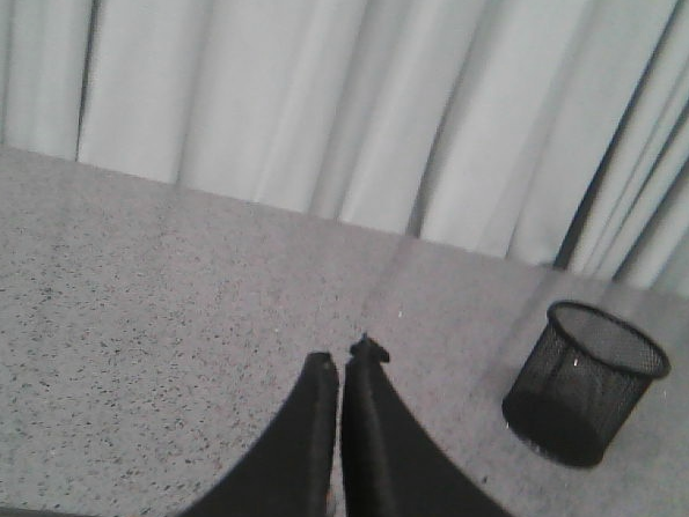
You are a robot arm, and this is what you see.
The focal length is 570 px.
1. Check whether the distance from the camera to point (586, 389) exceeds 32 cm. True or false?
True
2. Point (651, 170) or point (460, 419), farther from camera? Tell me briefly.
Point (651, 170).
3. For this image, is point (52, 509) less than 10 cm away from the camera? True or false?
False
4. I'd like to know the distance between point (52, 509) and point (9, 211). Tell me briefly.
~29.9 cm
5. Where along the depth axis is point (9, 211), counting from the camera? Tell me briefly.
I'd say 48.9 cm.
6. What's the as-the-crow-flies distance from point (654, 248) to point (651, 170)? Tell me briefly.
It comes to 13.2 cm.
